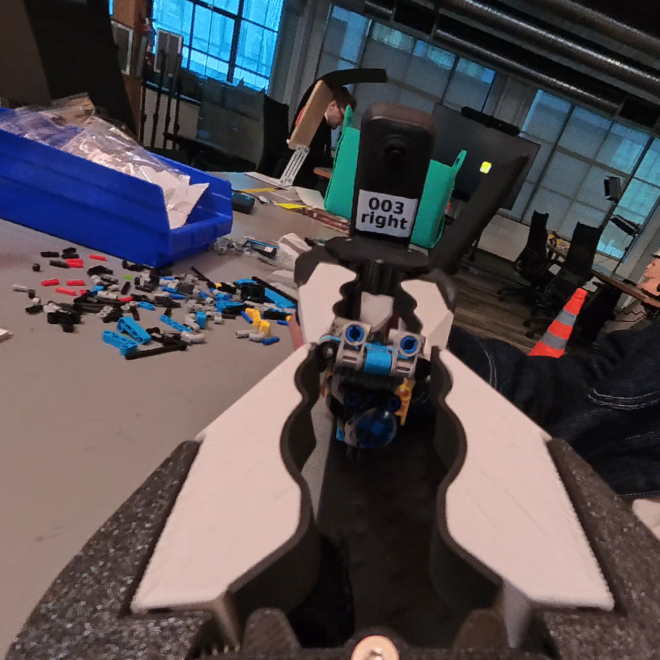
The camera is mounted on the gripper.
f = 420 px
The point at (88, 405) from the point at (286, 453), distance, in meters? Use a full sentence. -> The distance separating the point at (88, 405) and the point at (286, 453) is roughly 0.271m.
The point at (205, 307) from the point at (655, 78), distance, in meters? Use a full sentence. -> The distance separating the point at (205, 307) and the point at (655, 78) is roughly 6.184m.
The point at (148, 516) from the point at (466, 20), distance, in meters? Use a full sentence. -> The distance separating the point at (148, 516) and the point at (466, 20) is roughly 6.607m.
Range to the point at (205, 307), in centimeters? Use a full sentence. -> Seen from the camera, the point at (205, 307) lies at a depth of 49.5cm.
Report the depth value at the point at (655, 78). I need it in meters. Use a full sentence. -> The point at (655, 78) appears at a camera distance of 4.650m.
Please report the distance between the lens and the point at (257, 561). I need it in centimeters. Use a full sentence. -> The point at (257, 561) is at a depth of 6.4cm.
